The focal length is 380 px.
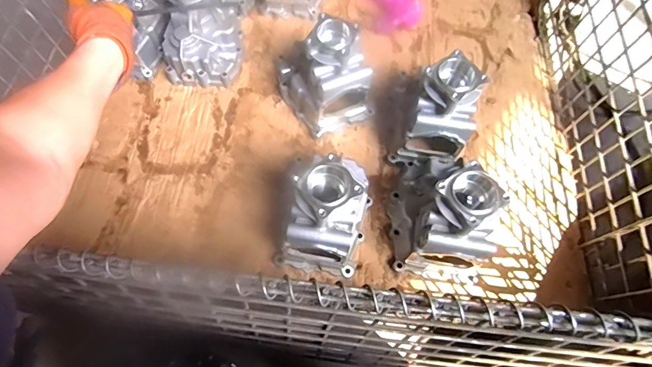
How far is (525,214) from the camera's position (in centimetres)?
82.8

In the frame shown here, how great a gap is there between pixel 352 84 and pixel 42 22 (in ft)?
2.188

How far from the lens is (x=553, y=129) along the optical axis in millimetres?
905

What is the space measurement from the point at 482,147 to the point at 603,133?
21.3cm

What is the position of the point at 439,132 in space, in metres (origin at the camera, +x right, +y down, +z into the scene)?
(0.213, -0.096, 0.748)

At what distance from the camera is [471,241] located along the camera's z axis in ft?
2.095

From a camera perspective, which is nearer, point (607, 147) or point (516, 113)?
point (607, 147)

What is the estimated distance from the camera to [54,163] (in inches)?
11.65

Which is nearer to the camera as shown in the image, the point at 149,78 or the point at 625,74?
the point at 625,74

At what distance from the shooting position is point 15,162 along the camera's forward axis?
265mm

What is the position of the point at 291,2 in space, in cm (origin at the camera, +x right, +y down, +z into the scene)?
(-9.3, -47.1, 99.9)

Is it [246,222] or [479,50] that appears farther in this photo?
[479,50]

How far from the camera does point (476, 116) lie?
3.011ft

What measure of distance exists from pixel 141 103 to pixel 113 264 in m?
0.625

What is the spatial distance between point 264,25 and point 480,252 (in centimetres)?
77.4

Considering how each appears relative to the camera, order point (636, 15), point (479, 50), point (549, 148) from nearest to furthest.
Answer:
point (636, 15) < point (549, 148) < point (479, 50)

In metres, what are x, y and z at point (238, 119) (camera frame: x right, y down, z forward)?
(-0.207, -0.150, 0.886)

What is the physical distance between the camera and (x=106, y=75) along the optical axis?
400 mm

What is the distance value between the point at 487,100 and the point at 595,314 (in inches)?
25.53

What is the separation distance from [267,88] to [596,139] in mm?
696

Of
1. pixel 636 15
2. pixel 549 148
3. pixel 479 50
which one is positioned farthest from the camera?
pixel 479 50

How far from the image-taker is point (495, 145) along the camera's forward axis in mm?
882

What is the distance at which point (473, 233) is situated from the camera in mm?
655
